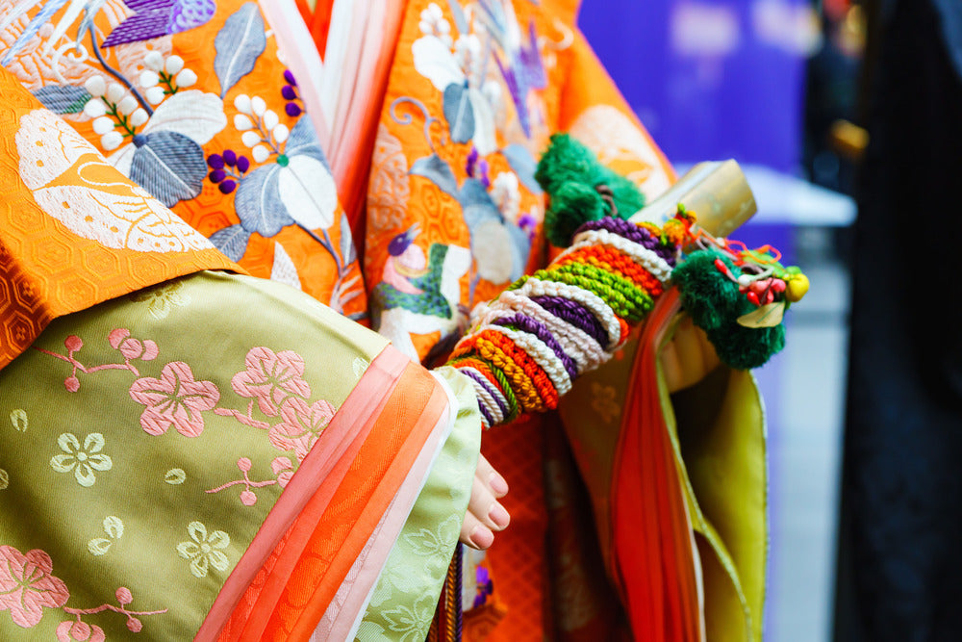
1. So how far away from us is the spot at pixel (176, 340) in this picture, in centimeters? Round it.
63 cm.
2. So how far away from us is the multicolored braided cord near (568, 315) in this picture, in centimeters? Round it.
73 cm.
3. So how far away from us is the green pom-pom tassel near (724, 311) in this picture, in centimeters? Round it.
75 cm.
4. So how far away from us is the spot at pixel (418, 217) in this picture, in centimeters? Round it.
80 cm.
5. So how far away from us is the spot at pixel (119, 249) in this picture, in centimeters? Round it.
63 cm.
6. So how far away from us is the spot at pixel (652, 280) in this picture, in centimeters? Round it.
76 cm.
